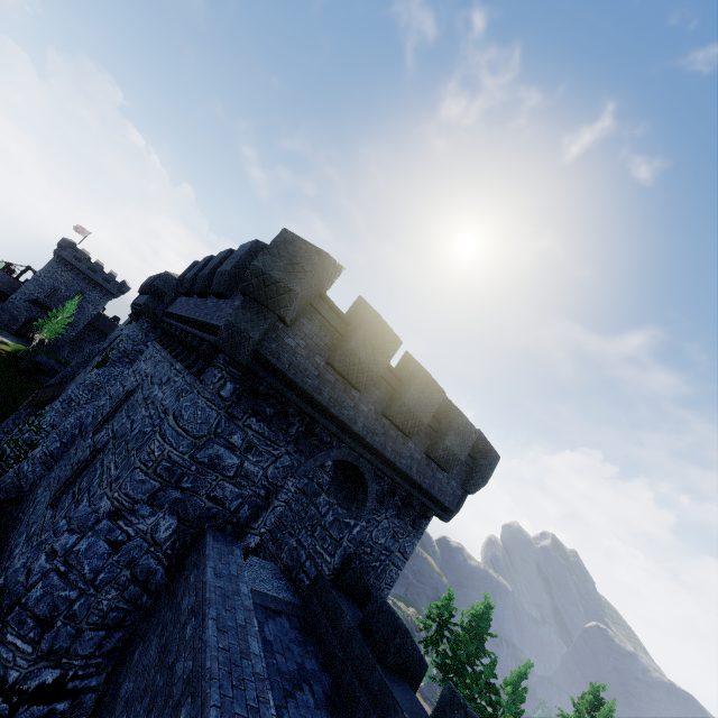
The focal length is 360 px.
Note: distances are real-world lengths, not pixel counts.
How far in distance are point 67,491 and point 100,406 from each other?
521cm

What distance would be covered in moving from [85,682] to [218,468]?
4.46 m

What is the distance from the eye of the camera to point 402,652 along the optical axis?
7.89 meters

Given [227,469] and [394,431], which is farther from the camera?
[394,431]

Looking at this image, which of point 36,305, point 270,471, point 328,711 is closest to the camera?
point 328,711

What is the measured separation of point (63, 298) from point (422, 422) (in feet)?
240

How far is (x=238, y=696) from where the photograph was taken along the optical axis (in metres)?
4.39

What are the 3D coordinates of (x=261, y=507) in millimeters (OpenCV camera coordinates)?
(-2507, 3840, 9273)

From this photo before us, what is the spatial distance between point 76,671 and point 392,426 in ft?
27.7

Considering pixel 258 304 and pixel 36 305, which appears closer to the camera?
pixel 258 304

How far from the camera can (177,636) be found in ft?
19.1

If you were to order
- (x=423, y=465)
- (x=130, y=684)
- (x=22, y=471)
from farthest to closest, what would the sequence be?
(x=22, y=471) > (x=423, y=465) > (x=130, y=684)

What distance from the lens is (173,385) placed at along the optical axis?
974 centimetres

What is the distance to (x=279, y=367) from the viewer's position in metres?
8.39

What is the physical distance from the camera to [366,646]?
26.6 ft

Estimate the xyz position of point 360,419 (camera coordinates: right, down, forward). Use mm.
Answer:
(47, 1688, 10094)

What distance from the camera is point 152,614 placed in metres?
7.46

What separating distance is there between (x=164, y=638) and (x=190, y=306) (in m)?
9.80

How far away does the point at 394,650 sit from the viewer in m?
7.81

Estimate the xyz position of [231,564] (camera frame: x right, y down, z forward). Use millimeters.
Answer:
(-2660, 4301, 7500)

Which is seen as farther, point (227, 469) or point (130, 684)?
point (227, 469)

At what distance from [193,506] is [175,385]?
3.20 metres

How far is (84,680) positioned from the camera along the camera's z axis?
6945 millimetres
